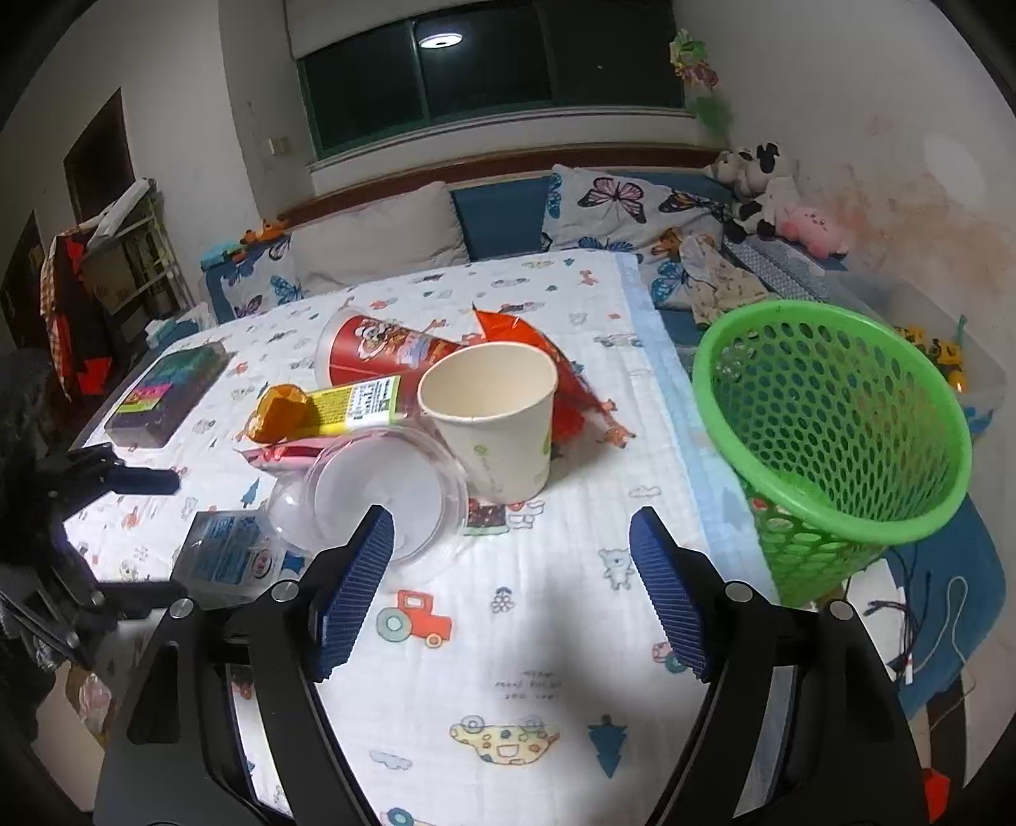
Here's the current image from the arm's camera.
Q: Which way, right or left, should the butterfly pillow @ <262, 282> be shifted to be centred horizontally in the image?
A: right
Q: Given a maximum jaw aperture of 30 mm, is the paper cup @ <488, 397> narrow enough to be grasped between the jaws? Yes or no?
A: no
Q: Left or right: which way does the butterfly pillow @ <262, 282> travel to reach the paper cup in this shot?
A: right
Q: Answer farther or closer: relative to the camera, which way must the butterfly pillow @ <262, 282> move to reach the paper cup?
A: closer
